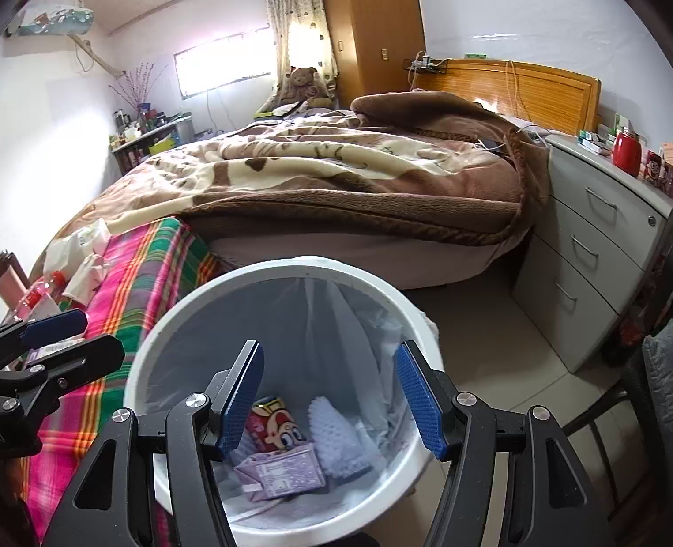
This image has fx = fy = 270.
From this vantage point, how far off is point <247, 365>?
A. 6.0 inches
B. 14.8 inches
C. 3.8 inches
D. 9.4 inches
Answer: C
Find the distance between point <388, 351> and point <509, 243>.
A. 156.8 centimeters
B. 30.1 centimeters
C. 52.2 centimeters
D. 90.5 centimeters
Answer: C
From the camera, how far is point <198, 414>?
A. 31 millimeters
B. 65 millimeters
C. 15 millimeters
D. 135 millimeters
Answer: B
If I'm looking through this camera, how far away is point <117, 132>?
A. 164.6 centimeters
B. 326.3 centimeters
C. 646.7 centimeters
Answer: A
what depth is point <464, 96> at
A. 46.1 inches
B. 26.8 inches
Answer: A
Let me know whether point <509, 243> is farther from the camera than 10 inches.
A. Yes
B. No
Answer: A
